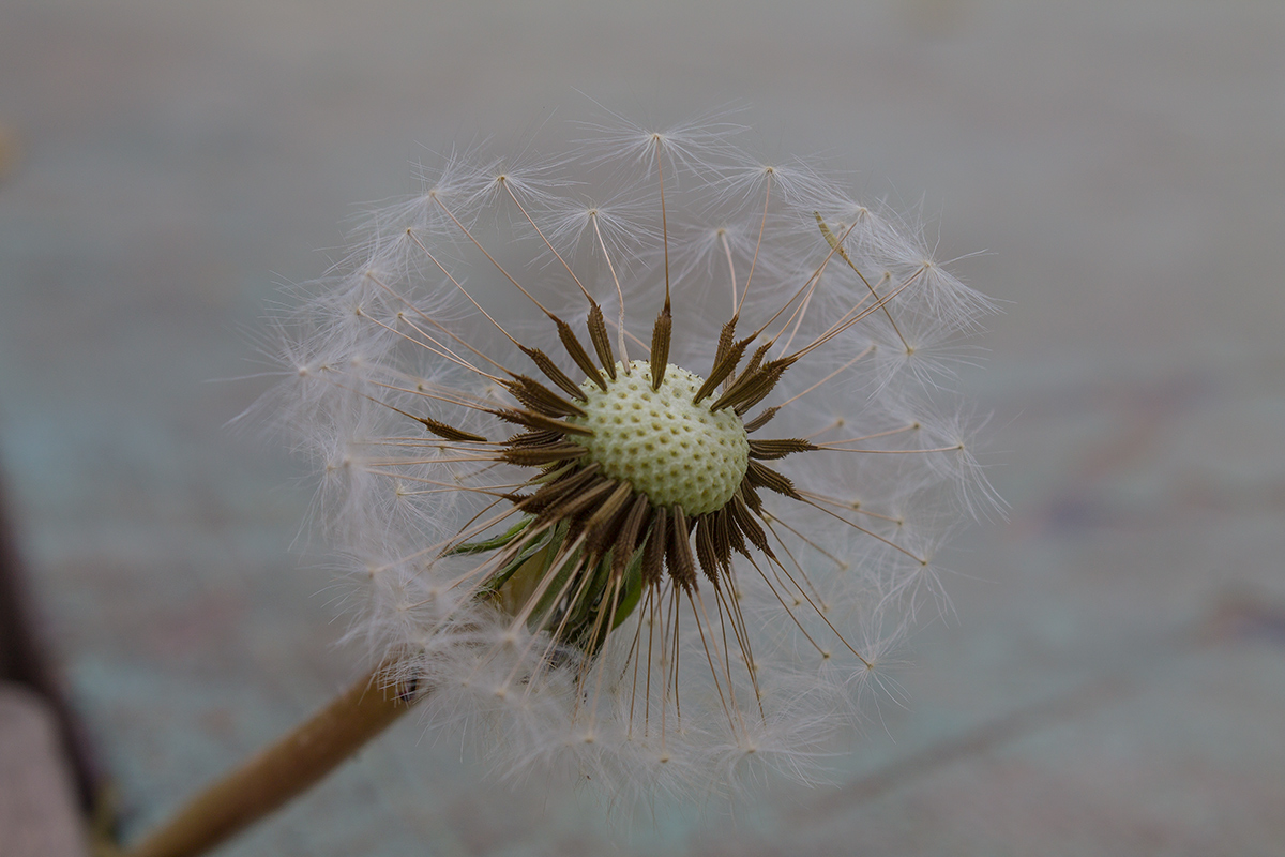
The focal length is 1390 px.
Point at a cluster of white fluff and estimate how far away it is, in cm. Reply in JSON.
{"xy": [629, 257], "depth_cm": 7.7}
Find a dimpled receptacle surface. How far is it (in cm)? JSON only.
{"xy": [664, 438], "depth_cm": 6.4}
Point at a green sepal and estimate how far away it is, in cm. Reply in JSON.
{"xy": [490, 541], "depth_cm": 6.8}
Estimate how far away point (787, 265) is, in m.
0.082
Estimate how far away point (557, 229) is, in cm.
7.4
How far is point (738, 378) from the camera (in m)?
0.068
